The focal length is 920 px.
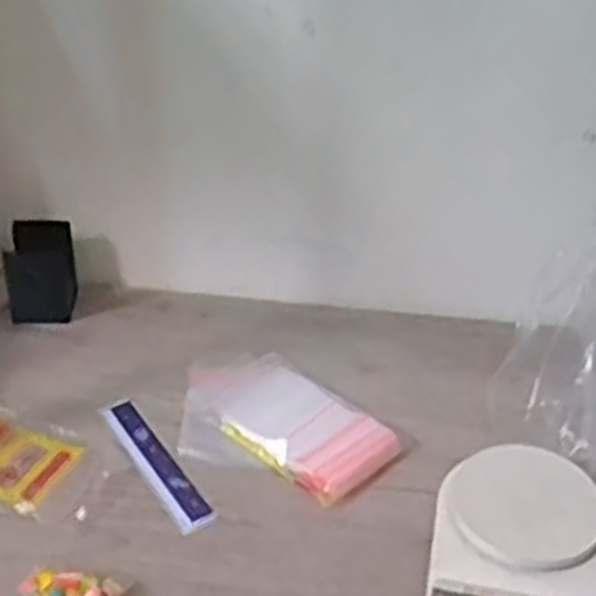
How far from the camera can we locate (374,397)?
0.820 metres

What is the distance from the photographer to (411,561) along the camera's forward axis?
2.194ft

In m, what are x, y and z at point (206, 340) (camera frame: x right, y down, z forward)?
(-0.086, 0.040, 0.874)

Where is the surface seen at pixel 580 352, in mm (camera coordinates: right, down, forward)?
(256, 49, 819)

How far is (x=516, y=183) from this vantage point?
0.825 m

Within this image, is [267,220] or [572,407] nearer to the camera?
[572,407]

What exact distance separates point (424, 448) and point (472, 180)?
0.257 metres

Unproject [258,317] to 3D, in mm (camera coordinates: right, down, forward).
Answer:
(-39, 19, 923)

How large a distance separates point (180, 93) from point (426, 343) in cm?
33.1

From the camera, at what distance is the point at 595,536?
2.195ft

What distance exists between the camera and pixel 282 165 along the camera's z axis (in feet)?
3.042

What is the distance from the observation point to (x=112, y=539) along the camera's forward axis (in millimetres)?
689

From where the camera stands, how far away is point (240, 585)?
2.178 ft

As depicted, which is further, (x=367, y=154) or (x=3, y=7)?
(x=367, y=154)

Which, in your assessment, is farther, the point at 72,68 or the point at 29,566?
the point at 72,68

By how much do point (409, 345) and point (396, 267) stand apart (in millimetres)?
117

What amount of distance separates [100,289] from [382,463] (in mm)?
387

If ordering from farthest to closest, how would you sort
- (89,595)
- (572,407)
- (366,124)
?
(366,124), (572,407), (89,595)

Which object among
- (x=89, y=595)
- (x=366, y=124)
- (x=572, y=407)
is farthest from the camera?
(x=366, y=124)

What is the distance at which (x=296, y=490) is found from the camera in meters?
0.731

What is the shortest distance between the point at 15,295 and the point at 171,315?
150mm

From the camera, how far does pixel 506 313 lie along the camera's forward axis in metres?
0.927

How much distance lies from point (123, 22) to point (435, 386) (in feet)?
1.381
